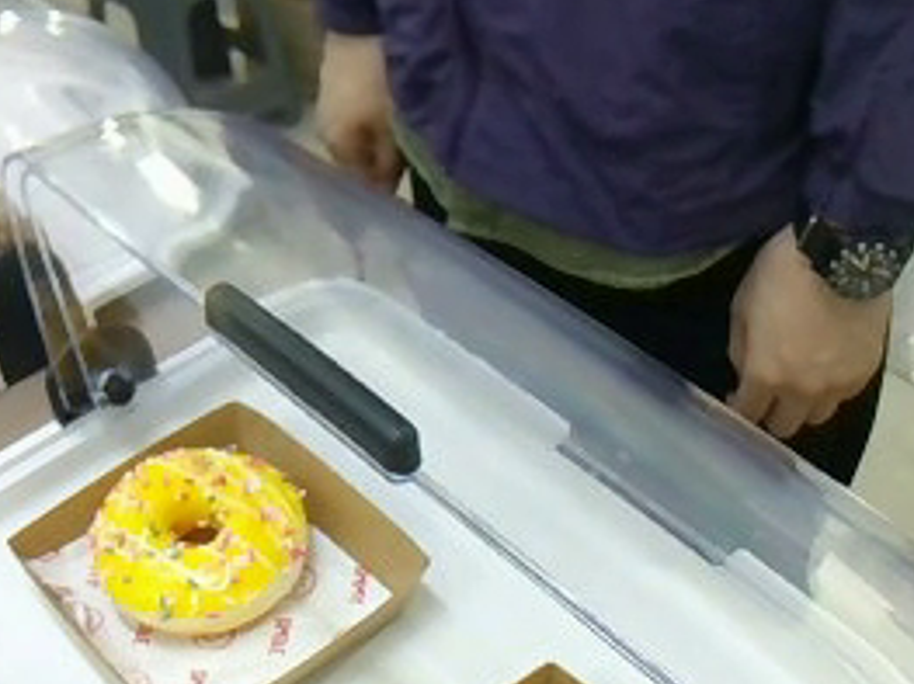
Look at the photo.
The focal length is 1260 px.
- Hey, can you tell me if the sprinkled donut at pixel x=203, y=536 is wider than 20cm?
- No
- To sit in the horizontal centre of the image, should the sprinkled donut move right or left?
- Right
